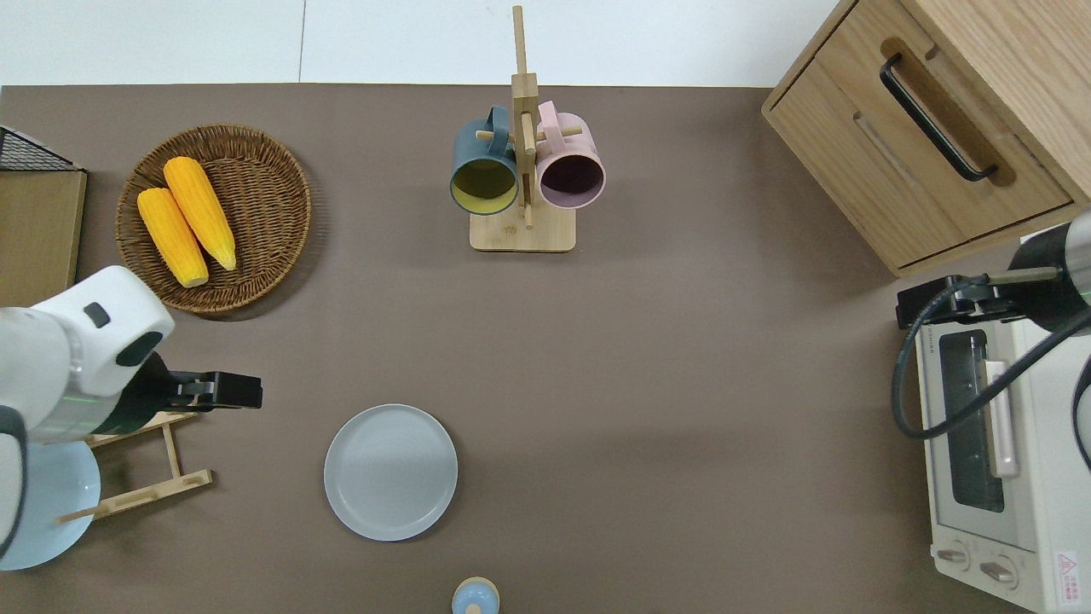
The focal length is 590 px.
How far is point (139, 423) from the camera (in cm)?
46.7
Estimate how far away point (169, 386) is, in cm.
48.2
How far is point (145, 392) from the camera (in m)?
0.458
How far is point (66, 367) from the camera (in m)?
0.384
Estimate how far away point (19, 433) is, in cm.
33.8
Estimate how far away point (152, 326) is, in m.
0.414
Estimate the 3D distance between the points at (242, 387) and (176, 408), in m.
0.054
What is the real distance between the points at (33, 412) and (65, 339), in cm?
4.8
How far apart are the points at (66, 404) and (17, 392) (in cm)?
3.6
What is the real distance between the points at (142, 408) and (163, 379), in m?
0.027
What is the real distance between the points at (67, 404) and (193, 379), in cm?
11.8
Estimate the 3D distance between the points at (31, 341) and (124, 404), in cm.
9.2
